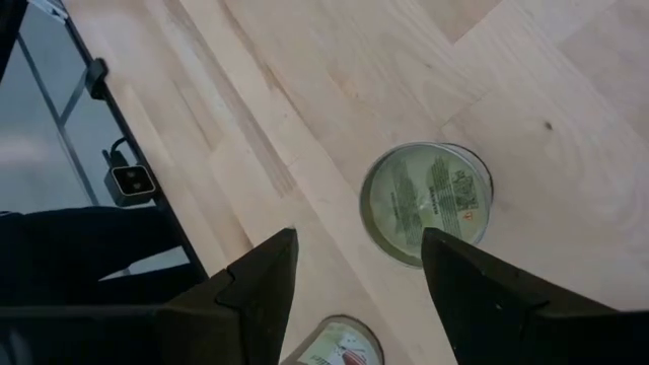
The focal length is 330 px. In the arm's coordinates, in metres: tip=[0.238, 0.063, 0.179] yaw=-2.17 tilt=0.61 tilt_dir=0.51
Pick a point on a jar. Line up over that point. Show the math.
Jar: pixel (426, 204)
Spot straight below the gripper: (439, 199)
Error right in the picture ≈ -0.007 m
Error up in the picture ≈ -0.004 m
Picture right, in the arm's axes = (cos(yaw), sin(yaw)) = (cos(-2.17), sin(-2.17)) = (-0.564, -0.826)
Picture up, in the arm's axes = (-sin(yaw), cos(yaw)) = (0.826, -0.564)
Move = error right · picture right + error up · picture up = -0.007 · (-0.564, -0.826) + (-0.004) · (0.826, -0.564) = (0.001, 0.008) m
Goal = tip + move = (0.238, 0.063) + (0.001, 0.008) = (0.239, 0.071) m
Length of the move = √(0.001² + 0.008²) = 0.008 m
Lined up to begin with (within 0.02 m)? 0.008 < 0.02, so yes
